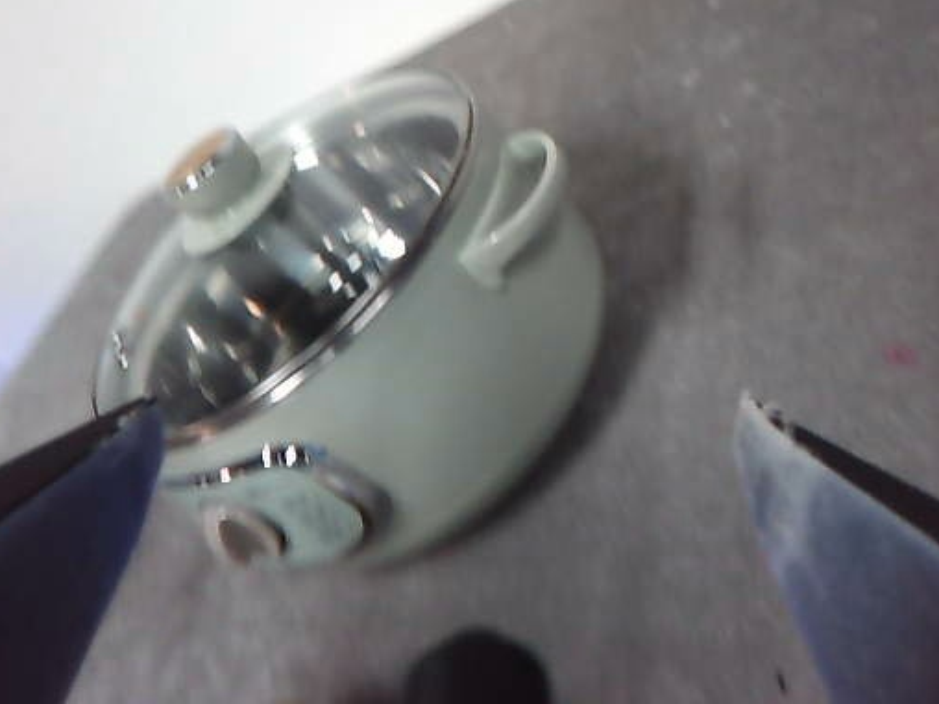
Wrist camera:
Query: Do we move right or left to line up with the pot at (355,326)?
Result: left
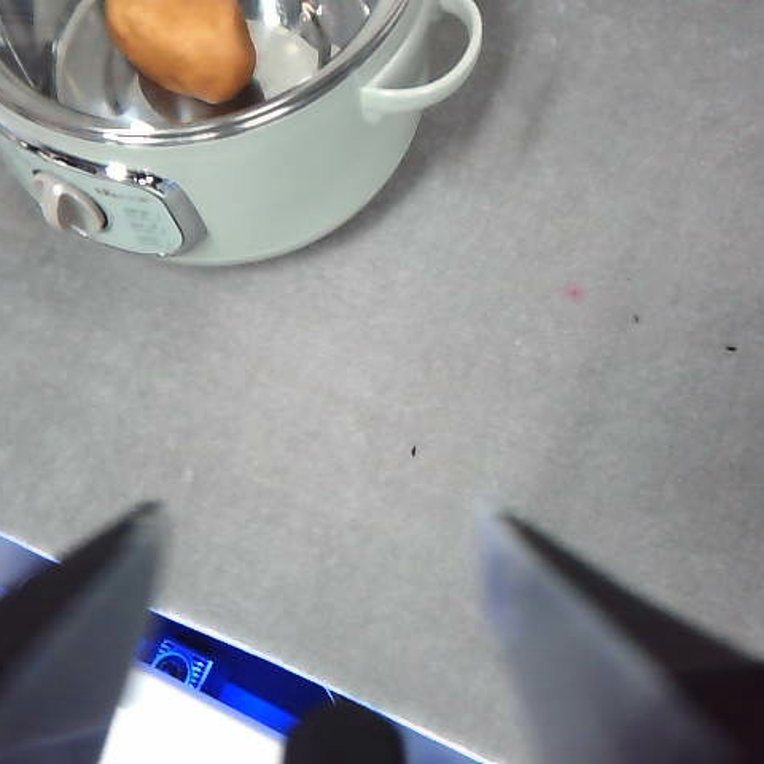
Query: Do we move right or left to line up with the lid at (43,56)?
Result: left
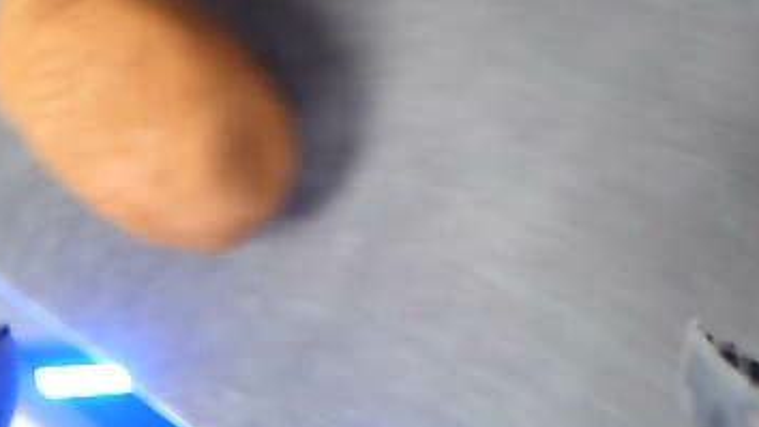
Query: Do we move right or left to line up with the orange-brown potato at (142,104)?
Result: left
